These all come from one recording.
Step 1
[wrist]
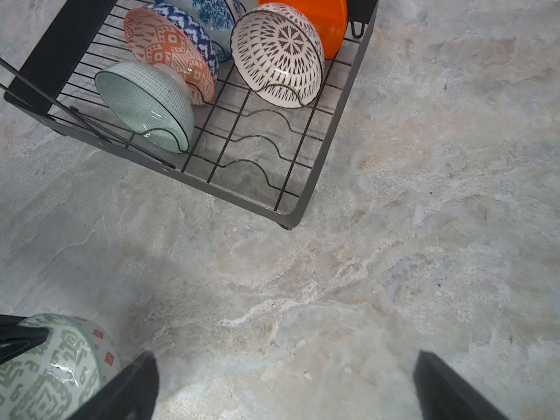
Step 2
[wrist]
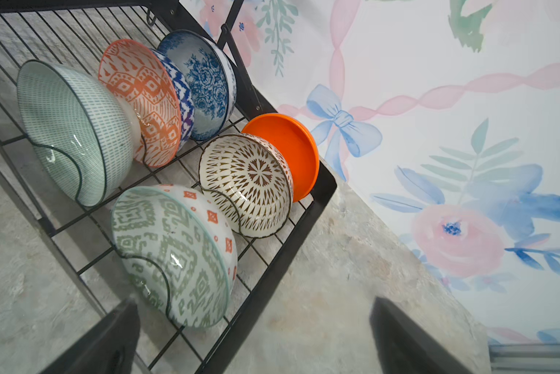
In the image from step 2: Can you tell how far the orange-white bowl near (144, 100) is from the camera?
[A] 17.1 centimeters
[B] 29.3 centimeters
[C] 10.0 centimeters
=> B
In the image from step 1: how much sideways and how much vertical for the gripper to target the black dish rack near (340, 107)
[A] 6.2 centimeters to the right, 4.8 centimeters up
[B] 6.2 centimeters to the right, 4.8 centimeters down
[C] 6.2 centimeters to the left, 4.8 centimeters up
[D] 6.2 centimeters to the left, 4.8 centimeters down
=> A
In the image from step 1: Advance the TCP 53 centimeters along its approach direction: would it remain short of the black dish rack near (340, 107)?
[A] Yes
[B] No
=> B
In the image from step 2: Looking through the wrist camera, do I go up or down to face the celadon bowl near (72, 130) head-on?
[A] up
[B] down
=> A
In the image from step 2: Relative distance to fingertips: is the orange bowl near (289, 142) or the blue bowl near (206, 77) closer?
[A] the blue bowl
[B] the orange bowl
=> B
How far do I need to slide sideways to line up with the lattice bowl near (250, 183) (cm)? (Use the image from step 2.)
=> 0.4 centimeters to the left
